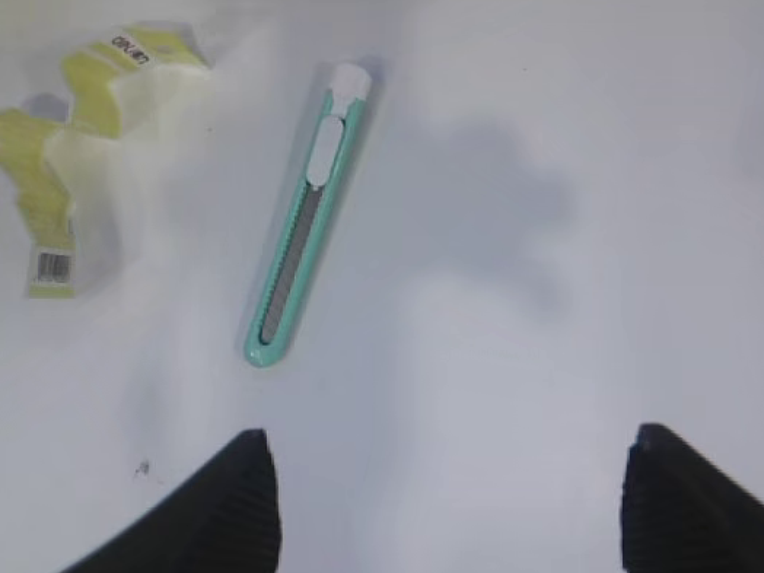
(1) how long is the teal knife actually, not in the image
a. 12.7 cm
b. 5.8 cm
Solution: a.
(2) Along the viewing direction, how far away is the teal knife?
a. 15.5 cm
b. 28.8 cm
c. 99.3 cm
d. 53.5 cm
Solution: b.
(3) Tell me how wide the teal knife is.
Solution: 1.6 cm
